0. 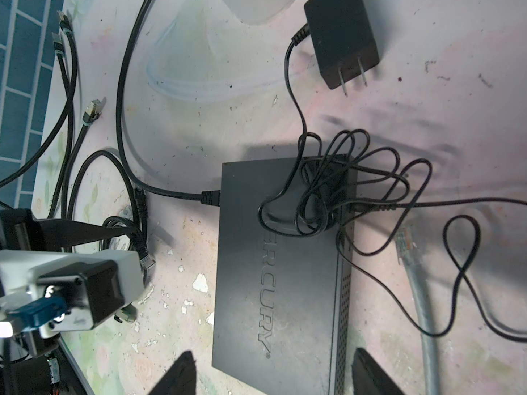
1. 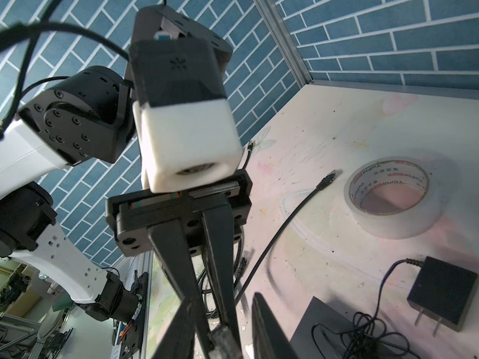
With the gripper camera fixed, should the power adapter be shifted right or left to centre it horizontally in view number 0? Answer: left
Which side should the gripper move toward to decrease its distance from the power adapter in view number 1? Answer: right
